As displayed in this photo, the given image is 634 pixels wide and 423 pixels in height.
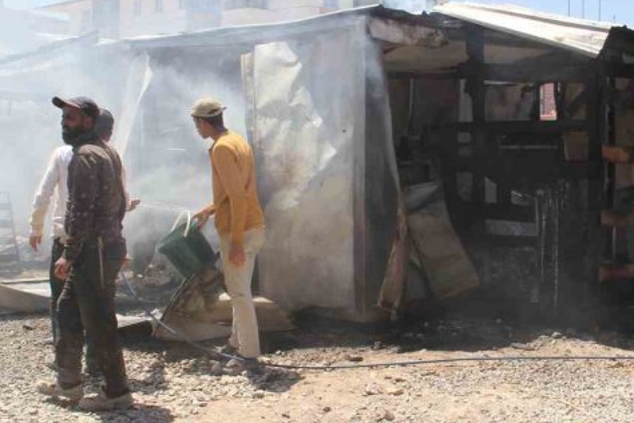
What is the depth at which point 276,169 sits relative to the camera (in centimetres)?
808

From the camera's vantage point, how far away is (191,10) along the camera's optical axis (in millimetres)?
44296

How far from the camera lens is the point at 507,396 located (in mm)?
5979

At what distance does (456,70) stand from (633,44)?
1659mm

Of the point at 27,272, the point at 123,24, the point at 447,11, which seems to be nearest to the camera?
the point at 447,11

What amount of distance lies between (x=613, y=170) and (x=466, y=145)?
147cm

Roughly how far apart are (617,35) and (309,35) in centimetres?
268

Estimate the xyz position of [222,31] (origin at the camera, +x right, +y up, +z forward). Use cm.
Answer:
(-90, 172, 854)

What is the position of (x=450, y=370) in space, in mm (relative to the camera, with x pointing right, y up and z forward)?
(1010, -1201, 6755)

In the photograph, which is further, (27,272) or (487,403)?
(27,272)

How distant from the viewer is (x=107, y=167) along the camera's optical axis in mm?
5625

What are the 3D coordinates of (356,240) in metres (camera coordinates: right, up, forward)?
(0.34, -0.25, 7.73)

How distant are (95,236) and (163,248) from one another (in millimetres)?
2107

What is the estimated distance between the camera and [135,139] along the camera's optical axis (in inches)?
377

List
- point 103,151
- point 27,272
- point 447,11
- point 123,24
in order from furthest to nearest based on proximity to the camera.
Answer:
point 123,24 > point 27,272 > point 447,11 > point 103,151

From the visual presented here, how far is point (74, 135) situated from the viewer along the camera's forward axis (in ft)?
18.7

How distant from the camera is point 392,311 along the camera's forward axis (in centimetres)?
797

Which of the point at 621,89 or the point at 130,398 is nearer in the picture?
the point at 130,398

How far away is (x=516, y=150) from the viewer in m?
8.74

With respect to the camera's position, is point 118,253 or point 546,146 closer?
point 118,253

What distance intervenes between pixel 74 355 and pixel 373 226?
2.98 meters

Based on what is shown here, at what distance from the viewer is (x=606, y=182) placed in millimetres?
8349

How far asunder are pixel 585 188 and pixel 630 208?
72 cm
